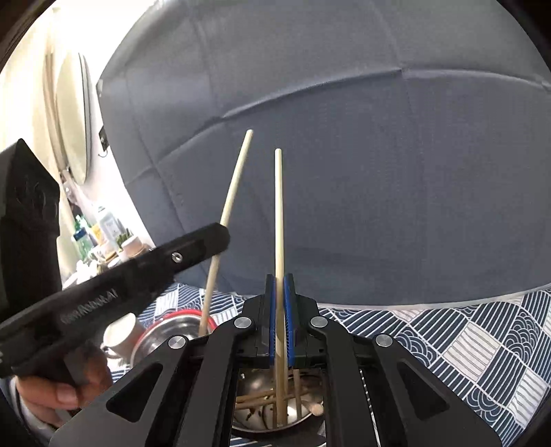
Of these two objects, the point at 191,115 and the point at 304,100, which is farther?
the point at 191,115

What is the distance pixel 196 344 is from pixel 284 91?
22.3 centimetres

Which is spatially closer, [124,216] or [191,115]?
[191,115]

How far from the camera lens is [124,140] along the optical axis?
1.111ft

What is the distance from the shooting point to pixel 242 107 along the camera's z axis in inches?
8.35

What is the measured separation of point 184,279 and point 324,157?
461 millimetres

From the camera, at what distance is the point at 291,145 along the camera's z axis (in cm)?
21.6

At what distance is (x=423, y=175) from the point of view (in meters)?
0.17

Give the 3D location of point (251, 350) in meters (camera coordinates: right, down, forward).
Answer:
(-0.008, 0.044, 0.067)

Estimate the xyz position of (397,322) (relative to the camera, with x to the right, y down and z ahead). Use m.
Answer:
(0.178, 0.136, 0.250)

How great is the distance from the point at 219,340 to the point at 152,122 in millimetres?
356

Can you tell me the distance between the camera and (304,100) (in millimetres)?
183

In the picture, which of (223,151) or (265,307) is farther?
(223,151)

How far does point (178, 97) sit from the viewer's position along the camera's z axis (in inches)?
9.31

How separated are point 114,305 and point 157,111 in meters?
0.33

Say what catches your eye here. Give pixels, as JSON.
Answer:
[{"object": "patterned cloth", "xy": [465, 344]}]

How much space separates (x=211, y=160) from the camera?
0.27 metres

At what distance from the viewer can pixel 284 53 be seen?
161 mm
